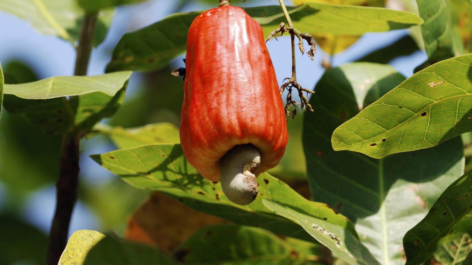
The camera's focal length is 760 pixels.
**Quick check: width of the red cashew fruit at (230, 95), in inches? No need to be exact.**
Around 2 inches, I'd say.

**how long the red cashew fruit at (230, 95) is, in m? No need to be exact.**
My estimate is 0.10 meters.

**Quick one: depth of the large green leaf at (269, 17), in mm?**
448 millimeters.

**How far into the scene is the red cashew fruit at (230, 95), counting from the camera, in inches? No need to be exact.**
Roughly 14 inches.

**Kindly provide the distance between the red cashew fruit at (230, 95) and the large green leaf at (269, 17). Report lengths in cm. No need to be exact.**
Looks like 10 centimeters.

